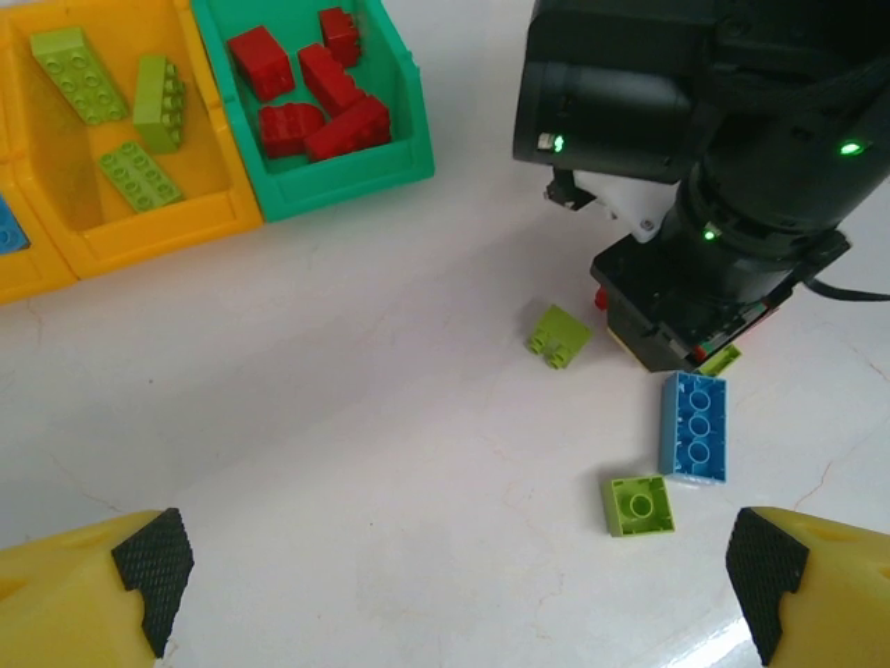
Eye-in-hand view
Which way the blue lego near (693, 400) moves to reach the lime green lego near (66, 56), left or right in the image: left.
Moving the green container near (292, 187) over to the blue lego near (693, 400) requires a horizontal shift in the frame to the right.
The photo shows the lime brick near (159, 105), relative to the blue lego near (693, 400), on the left.
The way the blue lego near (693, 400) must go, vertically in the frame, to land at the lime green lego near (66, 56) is up.
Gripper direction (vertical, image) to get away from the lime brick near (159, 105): down.
